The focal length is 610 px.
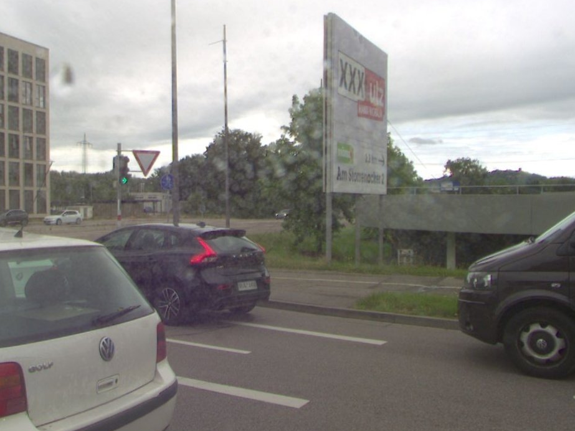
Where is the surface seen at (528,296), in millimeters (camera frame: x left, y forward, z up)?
(-2320, 6620, -773)

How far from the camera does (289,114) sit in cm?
3326

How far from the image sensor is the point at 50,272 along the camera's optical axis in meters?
3.17

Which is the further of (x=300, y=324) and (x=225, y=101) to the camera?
(x=225, y=101)

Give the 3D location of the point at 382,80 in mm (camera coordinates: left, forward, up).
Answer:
(-2767, 19385, 3926)

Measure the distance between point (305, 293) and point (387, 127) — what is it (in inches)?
384

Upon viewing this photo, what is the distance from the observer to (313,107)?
31.2 meters

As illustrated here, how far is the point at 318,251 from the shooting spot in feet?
107

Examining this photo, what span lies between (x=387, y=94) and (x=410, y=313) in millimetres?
11415

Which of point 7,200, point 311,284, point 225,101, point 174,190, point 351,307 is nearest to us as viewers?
point 351,307

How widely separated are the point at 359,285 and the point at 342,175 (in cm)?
433

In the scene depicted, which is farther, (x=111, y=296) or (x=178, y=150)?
(x=178, y=150)

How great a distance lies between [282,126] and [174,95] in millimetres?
14991

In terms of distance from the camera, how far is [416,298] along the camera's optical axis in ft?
34.5

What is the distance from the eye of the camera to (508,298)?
264 inches

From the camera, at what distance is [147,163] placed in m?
17.3

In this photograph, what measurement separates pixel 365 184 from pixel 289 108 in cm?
1614

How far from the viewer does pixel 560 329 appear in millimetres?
6590

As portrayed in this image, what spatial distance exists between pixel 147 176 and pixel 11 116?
66.0 metres

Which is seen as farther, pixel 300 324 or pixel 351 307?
pixel 351 307

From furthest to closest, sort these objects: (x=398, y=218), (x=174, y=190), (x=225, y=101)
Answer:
(x=225, y=101), (x=398, y=218), (x=174, y=190)

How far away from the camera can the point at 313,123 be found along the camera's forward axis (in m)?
31.5

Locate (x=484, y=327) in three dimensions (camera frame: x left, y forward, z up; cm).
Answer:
(-197, 680, -111)
